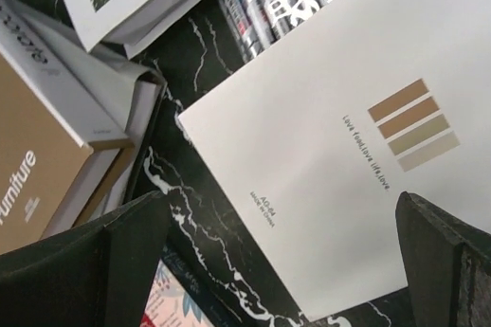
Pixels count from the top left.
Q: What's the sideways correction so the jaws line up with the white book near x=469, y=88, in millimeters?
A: 88 millimeters to the right
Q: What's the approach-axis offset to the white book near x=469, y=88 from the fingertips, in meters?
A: Around 0.065 meters
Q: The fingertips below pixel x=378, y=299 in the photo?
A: No
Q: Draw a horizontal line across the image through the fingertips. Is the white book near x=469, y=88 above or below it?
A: Above
